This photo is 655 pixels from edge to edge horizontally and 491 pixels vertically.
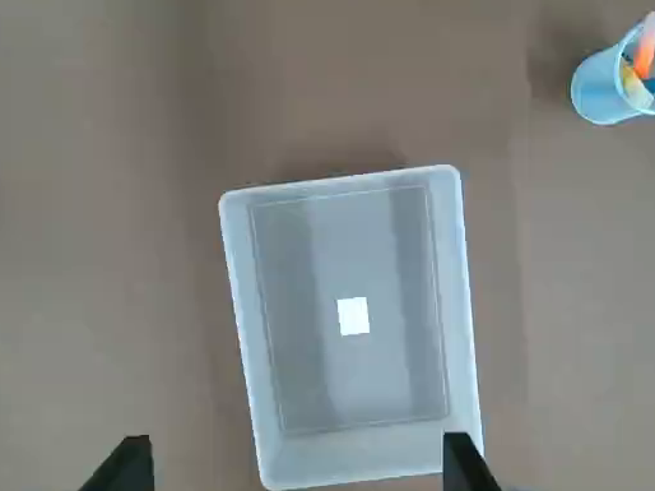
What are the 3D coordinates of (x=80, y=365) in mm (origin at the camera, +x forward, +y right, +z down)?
(610, -308, 150)

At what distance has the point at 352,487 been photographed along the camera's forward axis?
619 millimetres

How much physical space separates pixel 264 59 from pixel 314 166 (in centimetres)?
13.3

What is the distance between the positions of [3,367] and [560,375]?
27.39 inches

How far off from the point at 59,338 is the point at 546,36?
681 millimetres

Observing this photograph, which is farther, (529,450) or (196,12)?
(529,450)

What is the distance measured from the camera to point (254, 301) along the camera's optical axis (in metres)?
0.568

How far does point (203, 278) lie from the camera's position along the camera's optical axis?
59.7cm

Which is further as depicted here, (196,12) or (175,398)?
(175,398)

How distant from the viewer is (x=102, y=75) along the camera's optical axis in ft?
1.888

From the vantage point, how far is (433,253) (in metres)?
0.588

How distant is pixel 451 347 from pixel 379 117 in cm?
28.0

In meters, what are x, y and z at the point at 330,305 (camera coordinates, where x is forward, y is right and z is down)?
(0.598, 0.004, 0.073)

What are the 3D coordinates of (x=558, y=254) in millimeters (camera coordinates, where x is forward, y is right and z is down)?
(587, 277, 11)

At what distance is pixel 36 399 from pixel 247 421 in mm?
270

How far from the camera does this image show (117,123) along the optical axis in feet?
1.904

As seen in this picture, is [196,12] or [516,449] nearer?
[196,12]

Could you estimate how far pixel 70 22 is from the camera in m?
0.570

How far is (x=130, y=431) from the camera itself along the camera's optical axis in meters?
0.617

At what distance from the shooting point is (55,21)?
570 mm

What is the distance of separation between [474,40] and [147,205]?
425 millimetres
